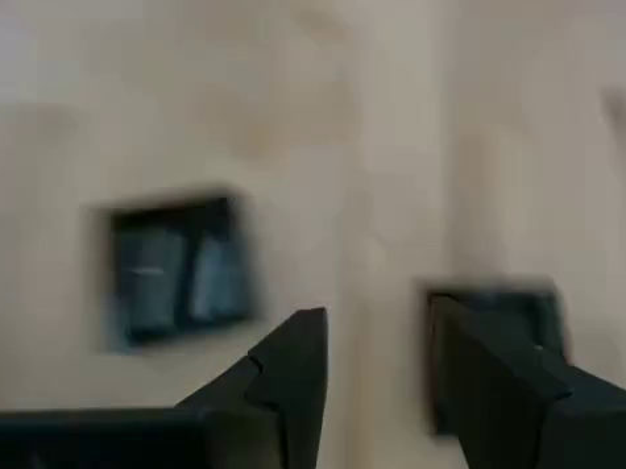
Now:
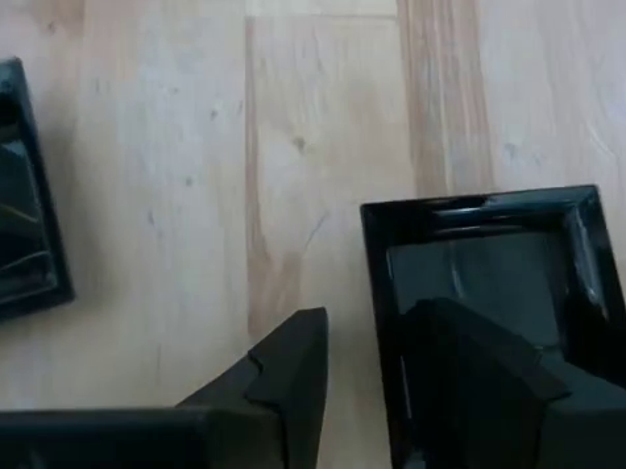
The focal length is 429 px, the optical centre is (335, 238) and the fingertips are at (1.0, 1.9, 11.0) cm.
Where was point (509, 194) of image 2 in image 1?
[506, 286]
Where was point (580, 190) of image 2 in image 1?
[546, 288]
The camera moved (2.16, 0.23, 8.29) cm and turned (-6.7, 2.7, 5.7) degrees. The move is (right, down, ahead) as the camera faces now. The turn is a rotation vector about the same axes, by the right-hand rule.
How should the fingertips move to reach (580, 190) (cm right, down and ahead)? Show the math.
Match in image 1: (546, 288)
Lens distortion: small
Corrected for the turn = (546, 288) rotated by (6.7, -2.7, -5.7) degrees = (522, 218)
Parallax in x = 522 - 580 = -58 px
Pixels from centre = 522 - 335 = 187 px
Depth = (focal length * move right - pixels from centre * move ahead) / parallax = (429 * 2.16 - 187 * 8.29) / (-58) = (926.64 - 1550.23) / (-58) = -623.59 / (-58) = 10.8 cm
Right of the camera = (x - centre x) * depth / focal length = (580 - 335) * 10.8 / 429 = 6.2 cm
Down from the camera = (y - centre y) * depth / focal length = (190 - 238) * 10.8 / 429 = -1.2 cm
From the fingertips = (right, down, depth) - fingertips = (6.2, -1.2, 10.8) - (1.0, 1.9, 11.0) = (5.2, -3.1, -0.2) cm
Between the fingers? no
